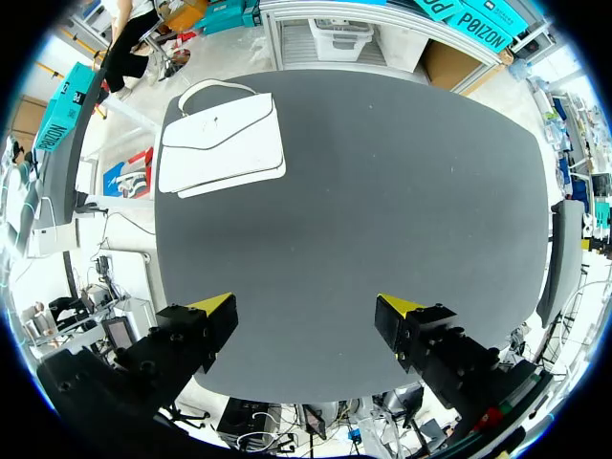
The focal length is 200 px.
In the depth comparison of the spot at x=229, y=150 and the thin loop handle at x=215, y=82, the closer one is the spot at x=229, y=150.
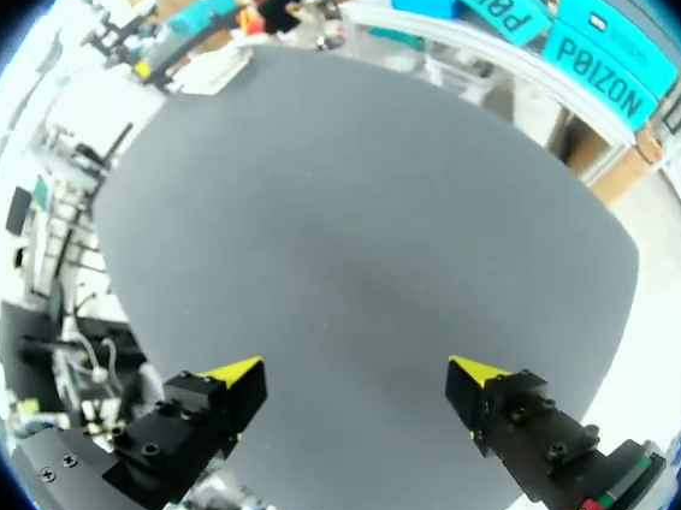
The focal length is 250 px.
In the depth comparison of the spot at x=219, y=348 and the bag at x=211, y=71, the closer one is the spot at x=219, y=348.
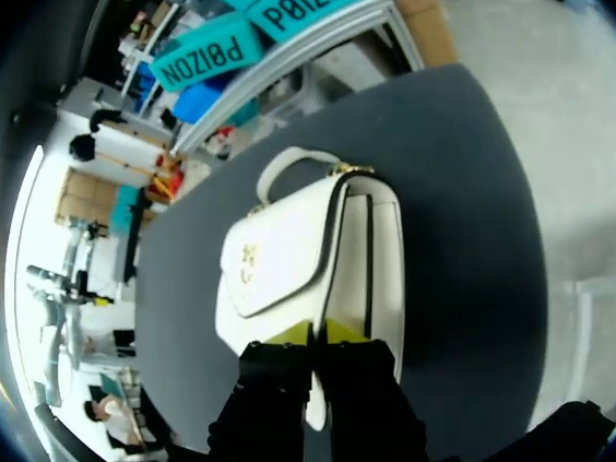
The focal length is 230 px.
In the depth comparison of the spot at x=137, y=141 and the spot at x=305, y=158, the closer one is the spot at x=305, y=158.
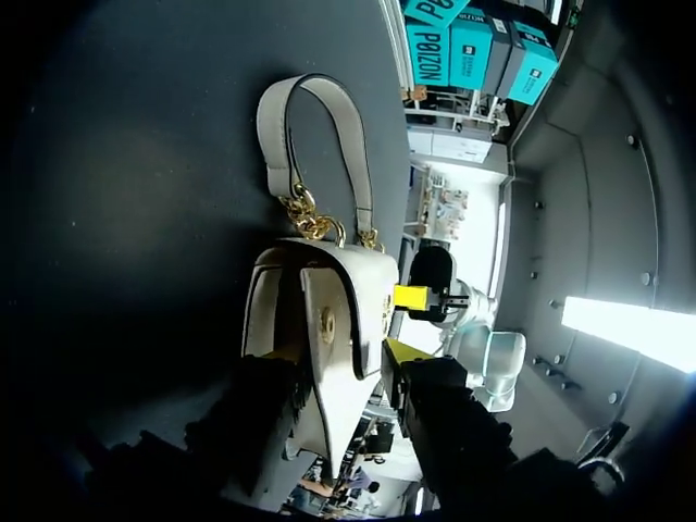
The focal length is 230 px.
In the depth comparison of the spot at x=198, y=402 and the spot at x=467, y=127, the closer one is the spot at x=198, y=402.
